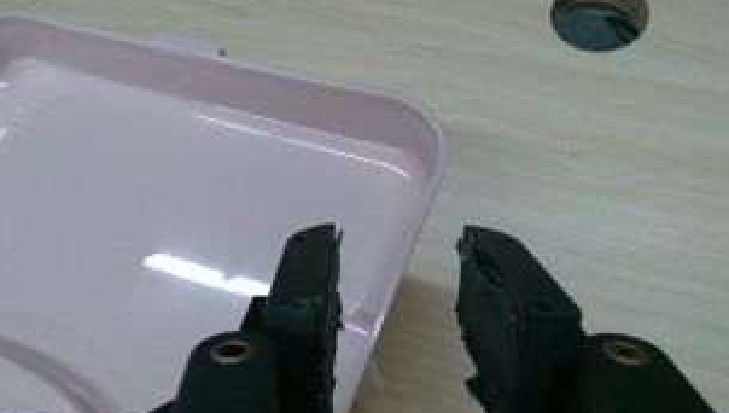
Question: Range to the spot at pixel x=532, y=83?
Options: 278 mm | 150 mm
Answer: 278 mm

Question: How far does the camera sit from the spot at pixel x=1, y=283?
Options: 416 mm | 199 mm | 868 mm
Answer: 199 mm

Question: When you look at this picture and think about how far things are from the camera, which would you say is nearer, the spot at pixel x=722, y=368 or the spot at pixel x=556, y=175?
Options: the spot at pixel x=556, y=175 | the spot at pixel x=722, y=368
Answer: the spot at pixel x=722, y=368

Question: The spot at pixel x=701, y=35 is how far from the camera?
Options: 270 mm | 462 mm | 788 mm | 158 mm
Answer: 270 mm

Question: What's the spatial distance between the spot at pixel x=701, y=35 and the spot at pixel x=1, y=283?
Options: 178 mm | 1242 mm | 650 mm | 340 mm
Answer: 340 mm

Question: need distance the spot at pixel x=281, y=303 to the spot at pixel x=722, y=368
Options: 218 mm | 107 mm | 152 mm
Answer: 218 mm

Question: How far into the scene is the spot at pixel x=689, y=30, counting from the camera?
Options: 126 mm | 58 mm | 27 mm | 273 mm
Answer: 273 mm

